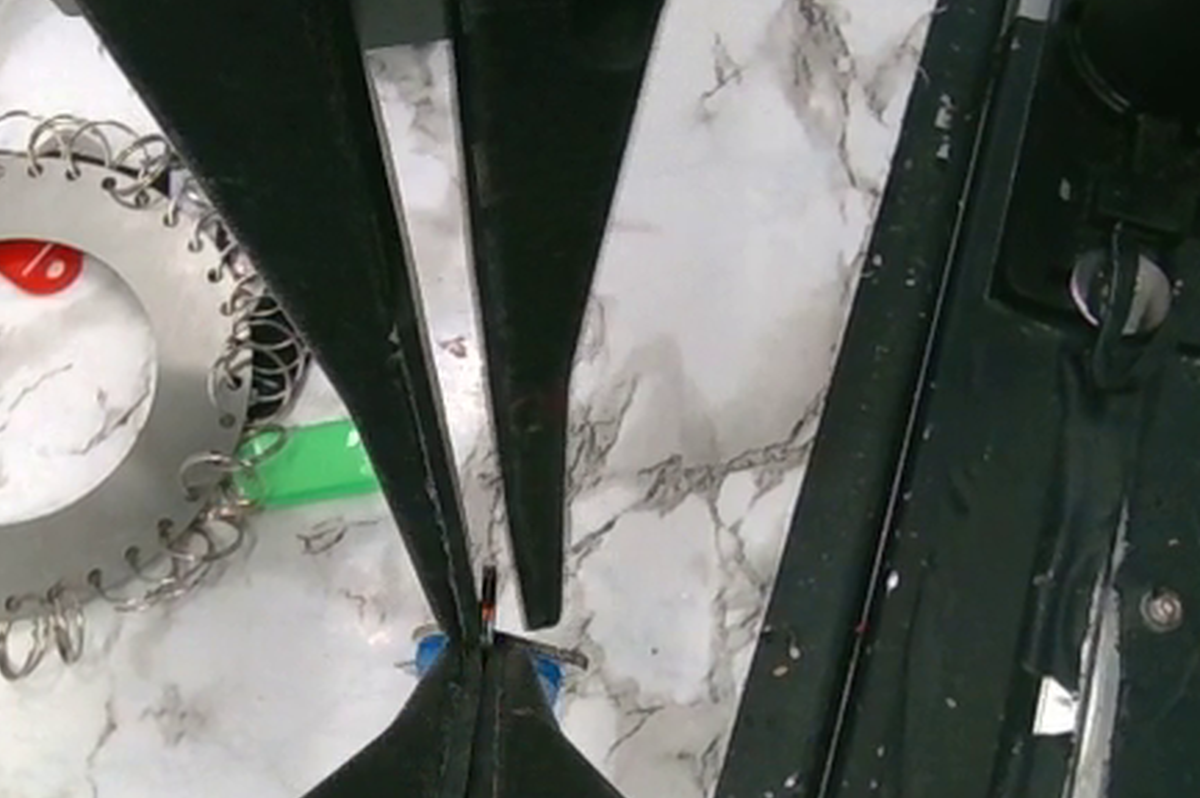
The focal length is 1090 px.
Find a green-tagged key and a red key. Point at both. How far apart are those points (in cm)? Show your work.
Green-tagged key: pixel (314, 464), depth ~ 30.3 cm
Red key: pixel (37, 264), depth ~ 32.1 cm
Offset in the image plane ~ 10.6 cm
Depth offset = 32.1 - 30.3 = 1.8 cm
Total distance = sqrt(offset in the image plane**2 + depth offset**2) = sqrt(10.6**2 + 1.8**2) = 10.8 cm
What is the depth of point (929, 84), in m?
0.356
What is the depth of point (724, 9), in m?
0.359
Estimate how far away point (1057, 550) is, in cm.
30.8
